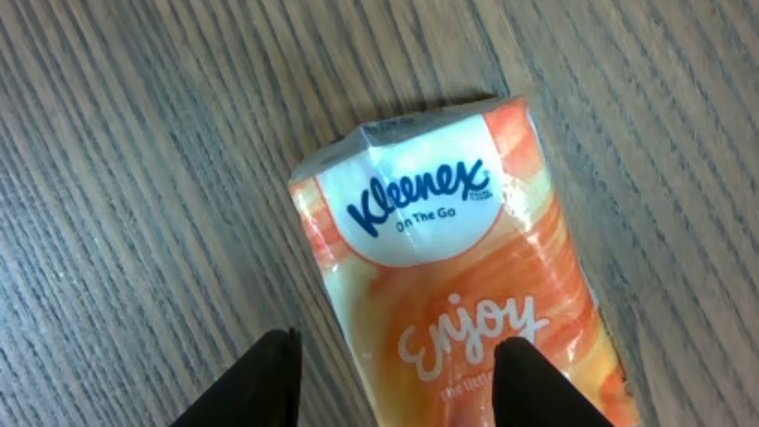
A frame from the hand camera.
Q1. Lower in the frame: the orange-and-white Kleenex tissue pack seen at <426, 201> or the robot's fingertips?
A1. the robot's fingertips

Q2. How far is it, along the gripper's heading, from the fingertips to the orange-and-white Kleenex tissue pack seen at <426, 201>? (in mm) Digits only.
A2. 29

